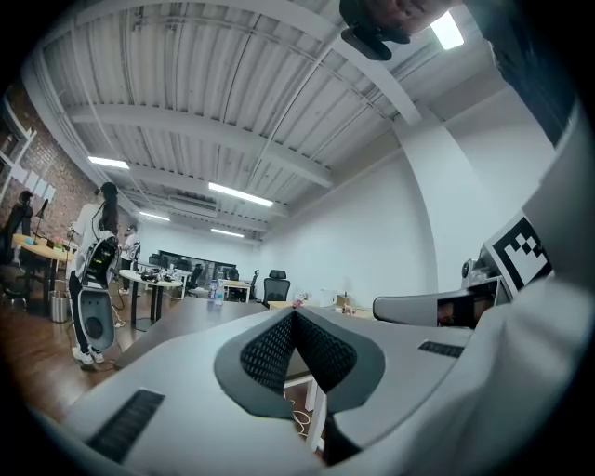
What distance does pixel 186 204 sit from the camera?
3.356 meters

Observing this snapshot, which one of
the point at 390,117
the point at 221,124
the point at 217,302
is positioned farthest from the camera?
the point at 221,124

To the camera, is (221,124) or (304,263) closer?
(221,124)

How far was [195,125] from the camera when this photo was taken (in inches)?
53.89

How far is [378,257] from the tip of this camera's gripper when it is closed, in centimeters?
186.0

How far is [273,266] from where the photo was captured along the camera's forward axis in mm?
4398

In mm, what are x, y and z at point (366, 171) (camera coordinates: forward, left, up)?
(1954, -1112, 1001)

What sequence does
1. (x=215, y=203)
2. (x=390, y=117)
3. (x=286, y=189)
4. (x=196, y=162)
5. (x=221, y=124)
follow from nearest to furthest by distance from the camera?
(x=390, y=117)
(x=221, y=124)
(x=196, y=162)
(x=286, y=189)
(x=215, y=203)

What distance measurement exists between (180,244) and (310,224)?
182.97 inches

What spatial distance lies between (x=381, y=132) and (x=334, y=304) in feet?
8.159

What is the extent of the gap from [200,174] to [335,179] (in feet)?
9.675

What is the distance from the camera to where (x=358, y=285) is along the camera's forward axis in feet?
5.855

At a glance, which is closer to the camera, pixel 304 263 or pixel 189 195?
pixel 304 263

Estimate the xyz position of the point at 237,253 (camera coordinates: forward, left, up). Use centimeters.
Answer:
(513.3, 223.4, -69.6)

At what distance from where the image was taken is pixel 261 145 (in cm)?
183.7

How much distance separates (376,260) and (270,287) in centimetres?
196.4

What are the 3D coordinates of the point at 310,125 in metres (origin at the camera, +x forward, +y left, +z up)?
(1.698, -0.204, 1.578)

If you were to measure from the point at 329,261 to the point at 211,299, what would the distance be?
1.858 metres

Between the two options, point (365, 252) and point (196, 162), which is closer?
point (365, 252)

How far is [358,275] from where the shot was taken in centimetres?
182.8

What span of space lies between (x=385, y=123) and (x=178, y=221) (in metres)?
6.152

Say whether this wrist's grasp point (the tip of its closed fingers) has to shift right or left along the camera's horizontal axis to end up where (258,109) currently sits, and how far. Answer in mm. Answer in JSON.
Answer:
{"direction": "left", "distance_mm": 500}

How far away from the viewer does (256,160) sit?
2.260 meters

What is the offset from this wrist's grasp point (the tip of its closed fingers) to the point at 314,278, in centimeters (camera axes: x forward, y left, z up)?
(251.5, -35.7, -78.2)

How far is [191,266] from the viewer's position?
468.5 cm

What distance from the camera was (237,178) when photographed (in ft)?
9.464

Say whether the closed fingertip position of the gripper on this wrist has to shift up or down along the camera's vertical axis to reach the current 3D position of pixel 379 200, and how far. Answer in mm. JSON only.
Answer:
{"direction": "up", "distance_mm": 541}
